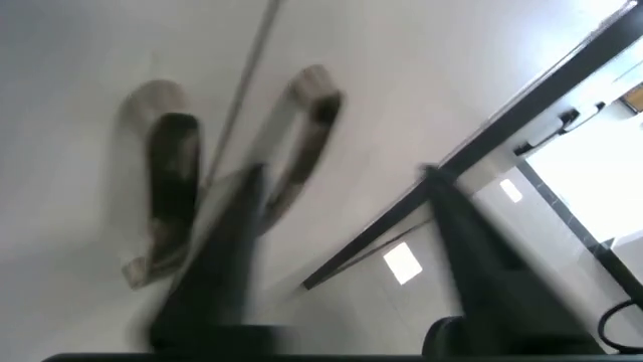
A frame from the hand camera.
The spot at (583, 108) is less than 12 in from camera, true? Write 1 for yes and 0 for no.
0

